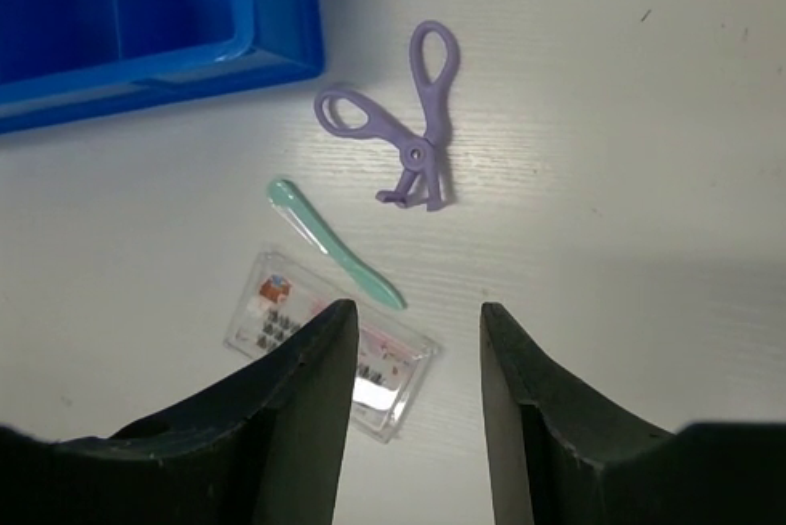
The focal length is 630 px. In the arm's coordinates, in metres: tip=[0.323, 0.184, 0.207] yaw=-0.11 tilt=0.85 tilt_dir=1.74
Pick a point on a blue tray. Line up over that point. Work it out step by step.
Blue tray: at (21, 47)
Where the gripper would land: (540, 248)
Offset right in the image ≈ -0.287 m
Offset up in the image ≈ 0.111 m
Image right, in the arm's axes = (cos(yaw), sin(yaw)) = (cos(-0.11), sin(-0.11)) = (0.994, -0.110)
Image up, in the arm's axes = (-sin(yaw), cos(yaw)) = (0.110, 0.994)
Move = offset right × image right + offset up × image up = -0.287 × (0.994, -0.110) + 0.111 × (0.110, 0.994) = (-0.273, 0.142) m
Goal = tip + move = (0.323, 0.184) + (-0.273, 0.142) = (0.050, 0.326) m
Length of the move = √((-0.273)² + 0.142²) = 0.308 m
Lined up to begin with (within 0.02 m)? 0.308 ≥ 0.02, so no
